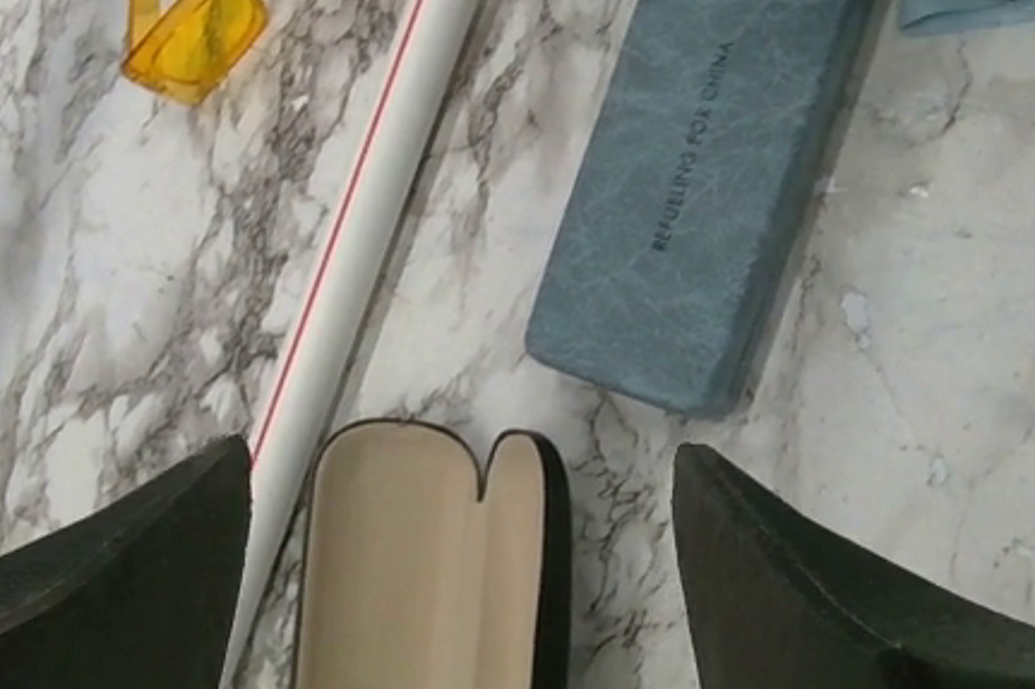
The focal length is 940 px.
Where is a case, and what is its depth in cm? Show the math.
Location: (433, 601)
Edge pixels: (296, 654), (564, 676)
Size in pixels = √((564 - 296)² + (676 - 654)²) = 269 px
True size ≈ 9.0 cm
Distance from the camera = focal length · true size / size in pixels = 940 · 9.0 / 269 = 31.4 cm
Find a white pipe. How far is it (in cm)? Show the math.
Location: (433, 34)
Edge pixels: (327, 238), (386, 259)
Size in pixels = √((386 - 327)² + (259 - 238)²) = 63 px
True size ≈ 2.5 cm
Distance from the camera = focal length · true size / size in pixels = 940 · 2.5 / 63 = 37.3 cm
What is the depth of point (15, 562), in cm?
9.6
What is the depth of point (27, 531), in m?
0.45
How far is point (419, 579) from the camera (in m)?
0.33
